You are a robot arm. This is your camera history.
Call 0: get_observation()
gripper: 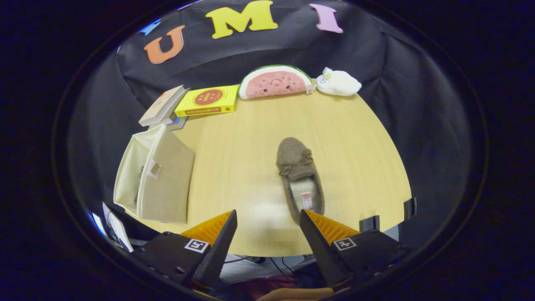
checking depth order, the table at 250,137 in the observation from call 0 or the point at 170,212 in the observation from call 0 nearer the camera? point at 170,212 in the observation from call 0
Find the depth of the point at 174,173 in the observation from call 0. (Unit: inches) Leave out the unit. 10.8
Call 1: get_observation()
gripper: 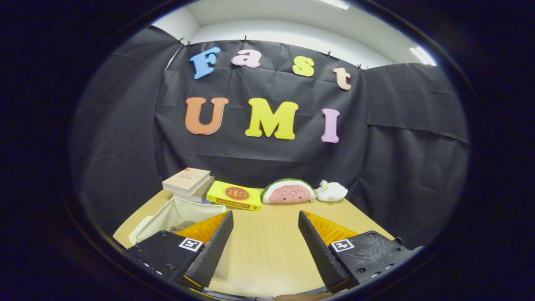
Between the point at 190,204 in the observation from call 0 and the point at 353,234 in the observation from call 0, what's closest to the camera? point at 353,234 in the observation from call 0
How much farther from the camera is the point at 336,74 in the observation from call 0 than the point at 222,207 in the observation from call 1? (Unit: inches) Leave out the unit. 2.9
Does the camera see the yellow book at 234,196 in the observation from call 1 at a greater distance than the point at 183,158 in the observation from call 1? No.
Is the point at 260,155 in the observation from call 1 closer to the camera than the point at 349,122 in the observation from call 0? No.
